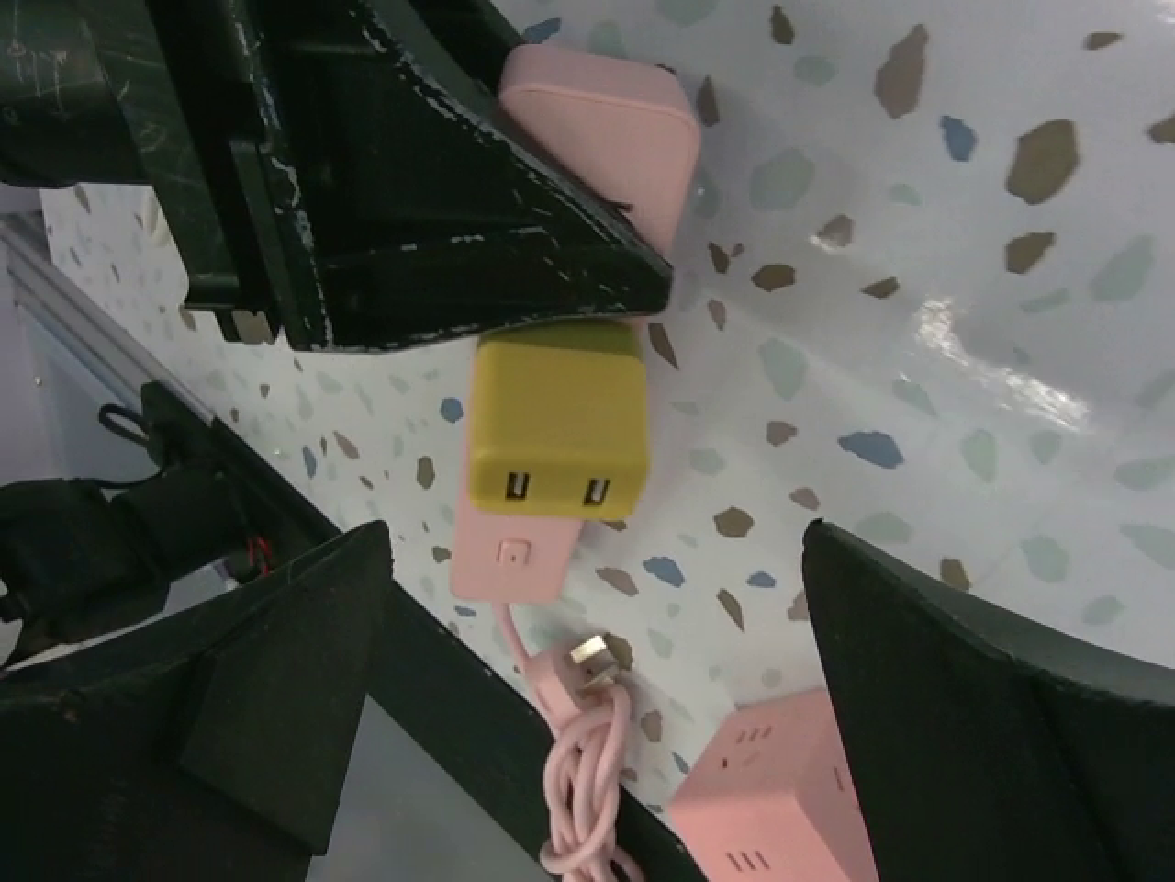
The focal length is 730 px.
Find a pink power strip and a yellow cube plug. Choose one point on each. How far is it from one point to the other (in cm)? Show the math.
Pink power strip: pixel (614, 118), depth ≈ 14.6 cm
Yellow cube plug: pixel (557, 399), depth ≈ 16.1 cm
Difference in the image plane ≈ 5.7 cm
Depth difference = 16.1 - 14.6 = 1.5 cm
Distance = √(difference in the image plane² + depth difference²) = √(5.7² + 1.5²) = 5.9 cm
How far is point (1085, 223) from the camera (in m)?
0.172
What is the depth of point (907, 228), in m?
0.194
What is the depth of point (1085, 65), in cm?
16.1
